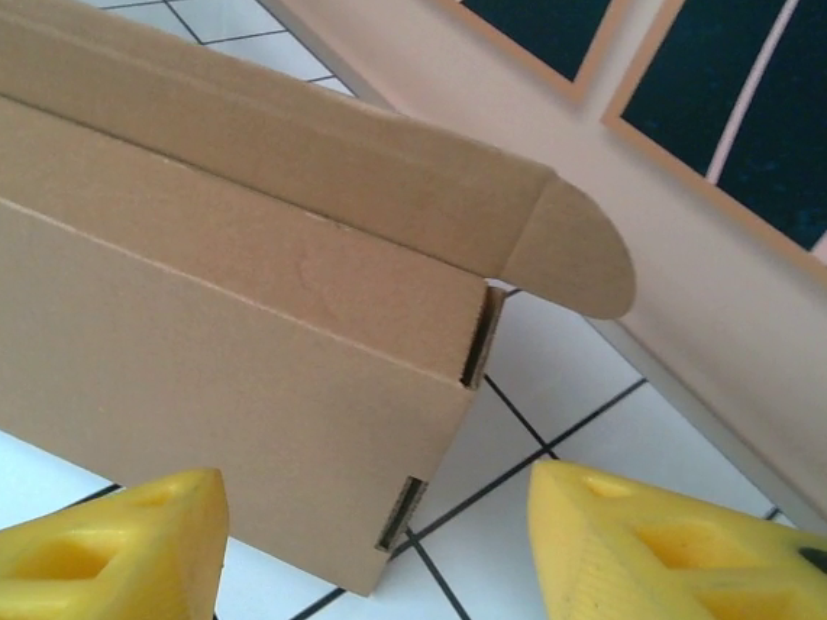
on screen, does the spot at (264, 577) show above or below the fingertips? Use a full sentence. The spot at (264, 577) appears below the fingertips in the picture.
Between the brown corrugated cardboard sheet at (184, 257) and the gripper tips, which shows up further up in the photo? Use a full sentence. In the photo, the brown corrugated cardboard sheet at (184, 257) appears further up.
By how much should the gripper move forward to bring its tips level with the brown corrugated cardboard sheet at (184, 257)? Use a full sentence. The brown corrugated cardboard sheet at (184, 257) lies ahead of the gripper tips, along the gripper axis, by 0.098 m.
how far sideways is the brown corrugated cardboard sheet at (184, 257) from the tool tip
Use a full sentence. The side offset from the fingertips to the brown corrugated cardboard sheet at (184, 257) works out to 0.059 m to the left.
